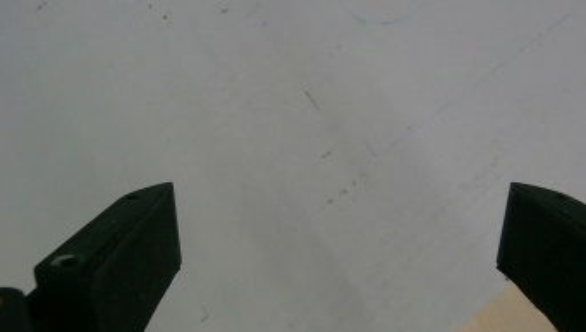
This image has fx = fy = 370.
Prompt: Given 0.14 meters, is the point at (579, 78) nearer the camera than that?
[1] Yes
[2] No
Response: 2

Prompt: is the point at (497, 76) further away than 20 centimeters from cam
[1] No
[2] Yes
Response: 2

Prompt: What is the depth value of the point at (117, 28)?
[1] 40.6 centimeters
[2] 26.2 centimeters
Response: 2

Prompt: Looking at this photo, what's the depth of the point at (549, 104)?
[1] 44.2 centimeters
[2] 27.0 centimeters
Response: 2

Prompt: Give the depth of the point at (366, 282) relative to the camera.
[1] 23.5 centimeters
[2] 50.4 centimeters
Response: 1

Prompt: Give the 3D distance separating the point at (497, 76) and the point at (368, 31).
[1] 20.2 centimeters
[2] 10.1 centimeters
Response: 2

